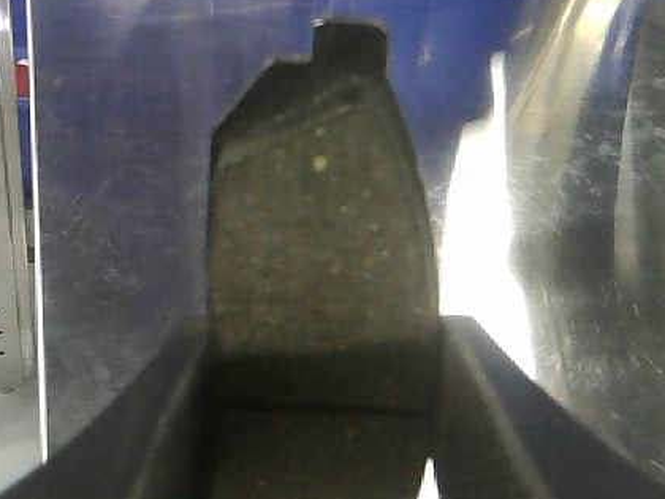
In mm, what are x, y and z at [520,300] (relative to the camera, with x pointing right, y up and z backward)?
(99, -26, -417)

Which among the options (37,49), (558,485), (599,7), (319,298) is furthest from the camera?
(599,7)

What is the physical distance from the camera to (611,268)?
0.45 m

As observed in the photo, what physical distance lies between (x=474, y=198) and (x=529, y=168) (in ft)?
0.17

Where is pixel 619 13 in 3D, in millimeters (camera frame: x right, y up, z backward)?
(240, 197, -638)

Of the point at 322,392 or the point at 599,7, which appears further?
the point at 599,7

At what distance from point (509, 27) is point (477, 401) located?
1.767 feet

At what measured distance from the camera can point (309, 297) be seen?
0.11 meters

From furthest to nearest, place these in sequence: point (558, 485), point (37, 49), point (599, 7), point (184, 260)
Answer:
point (599, 7) > point (37, 49) > point (184, 260) > point (558, 485)

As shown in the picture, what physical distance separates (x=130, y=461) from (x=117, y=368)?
10.55 inches

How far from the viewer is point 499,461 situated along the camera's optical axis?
0.09m

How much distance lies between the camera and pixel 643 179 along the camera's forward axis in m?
0.51

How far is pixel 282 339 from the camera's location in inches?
4.37

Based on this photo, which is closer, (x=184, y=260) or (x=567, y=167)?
(x=184, y=260)

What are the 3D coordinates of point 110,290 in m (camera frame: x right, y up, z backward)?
(-0.102, -0.019, -0.361)

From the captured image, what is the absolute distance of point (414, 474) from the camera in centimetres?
12.1

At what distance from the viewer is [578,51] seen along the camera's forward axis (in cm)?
58.6

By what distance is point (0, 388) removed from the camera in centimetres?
114.2

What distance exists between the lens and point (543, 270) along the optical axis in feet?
1.43

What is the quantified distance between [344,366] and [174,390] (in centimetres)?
2.7

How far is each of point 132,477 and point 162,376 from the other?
0.02 meters

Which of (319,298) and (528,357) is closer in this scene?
(319,298)

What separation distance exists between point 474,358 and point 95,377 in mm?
261
